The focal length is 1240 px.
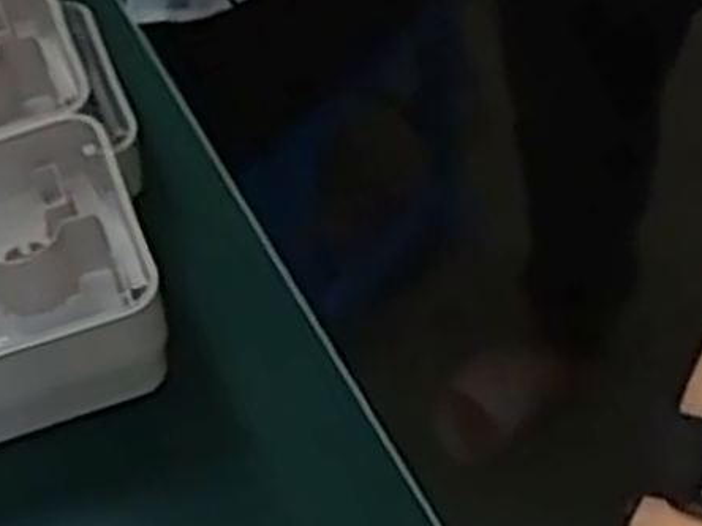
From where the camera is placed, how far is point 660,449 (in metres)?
1.27

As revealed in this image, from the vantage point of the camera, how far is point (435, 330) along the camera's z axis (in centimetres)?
129.3

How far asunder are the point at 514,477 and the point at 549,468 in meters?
0.04

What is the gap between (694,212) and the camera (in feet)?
3.73

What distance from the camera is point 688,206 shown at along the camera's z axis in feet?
3.73

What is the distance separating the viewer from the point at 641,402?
4.287ft

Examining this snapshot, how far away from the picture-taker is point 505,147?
1.22m

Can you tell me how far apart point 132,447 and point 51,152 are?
14.9cm

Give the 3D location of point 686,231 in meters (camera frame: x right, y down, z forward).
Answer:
(0.307, -0.028, 1.167)

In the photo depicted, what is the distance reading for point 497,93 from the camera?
1.19 meters

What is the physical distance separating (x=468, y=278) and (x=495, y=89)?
20.3 centimetres

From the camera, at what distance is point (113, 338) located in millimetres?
448

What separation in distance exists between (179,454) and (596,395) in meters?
0.82

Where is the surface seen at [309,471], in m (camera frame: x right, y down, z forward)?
(-0.020, 0.099, 0.583)

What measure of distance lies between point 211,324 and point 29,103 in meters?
0.13

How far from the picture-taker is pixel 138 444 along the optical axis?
566 millimetres

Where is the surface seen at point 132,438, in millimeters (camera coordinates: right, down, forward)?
(-101, 81, 564)

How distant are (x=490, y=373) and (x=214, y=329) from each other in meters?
0.78
